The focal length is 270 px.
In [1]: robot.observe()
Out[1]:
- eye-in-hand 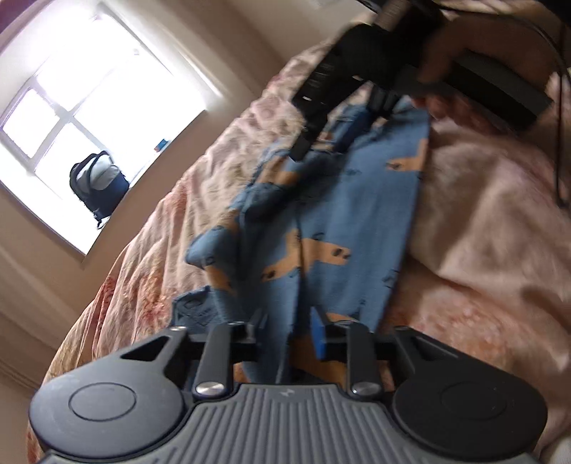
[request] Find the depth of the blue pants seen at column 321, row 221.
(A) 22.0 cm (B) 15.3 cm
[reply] (A) 22.0 cm
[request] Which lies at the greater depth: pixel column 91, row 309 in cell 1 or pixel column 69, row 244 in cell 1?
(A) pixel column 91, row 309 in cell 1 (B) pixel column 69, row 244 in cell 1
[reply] (B) pixel column 69, row 244 in cell 1
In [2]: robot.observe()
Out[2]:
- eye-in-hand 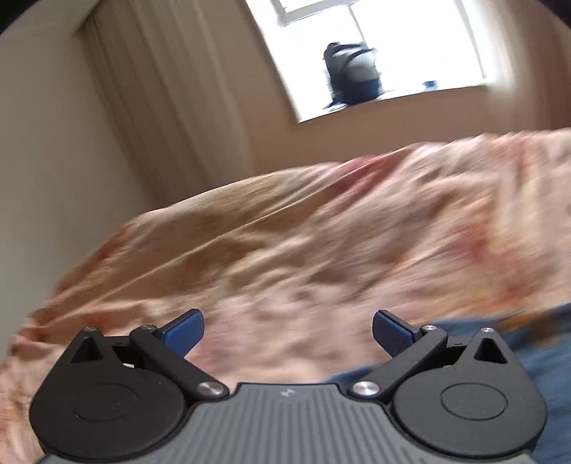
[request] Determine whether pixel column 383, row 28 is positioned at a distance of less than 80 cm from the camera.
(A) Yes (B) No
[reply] (B) No
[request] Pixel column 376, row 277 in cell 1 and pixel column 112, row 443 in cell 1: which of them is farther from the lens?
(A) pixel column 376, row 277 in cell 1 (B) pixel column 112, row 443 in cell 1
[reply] (A) pixel column 376, row 277 in cell 1
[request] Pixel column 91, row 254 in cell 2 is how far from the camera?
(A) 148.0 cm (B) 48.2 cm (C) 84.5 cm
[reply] (B) 48.2 cm
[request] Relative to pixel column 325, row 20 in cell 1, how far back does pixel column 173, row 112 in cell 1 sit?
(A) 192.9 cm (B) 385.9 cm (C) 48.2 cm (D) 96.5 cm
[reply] (D) 96.5 cm
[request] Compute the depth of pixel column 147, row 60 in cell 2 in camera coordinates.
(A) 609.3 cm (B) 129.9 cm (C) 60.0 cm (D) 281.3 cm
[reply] (B) 129.9 cm
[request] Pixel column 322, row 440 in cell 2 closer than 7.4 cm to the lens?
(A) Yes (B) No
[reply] (A) Yes
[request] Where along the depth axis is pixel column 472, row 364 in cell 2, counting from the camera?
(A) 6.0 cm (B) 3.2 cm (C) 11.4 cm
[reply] (A) 6.0 cm
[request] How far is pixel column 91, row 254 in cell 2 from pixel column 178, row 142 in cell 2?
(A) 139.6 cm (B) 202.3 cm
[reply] (A) 139.6 cm
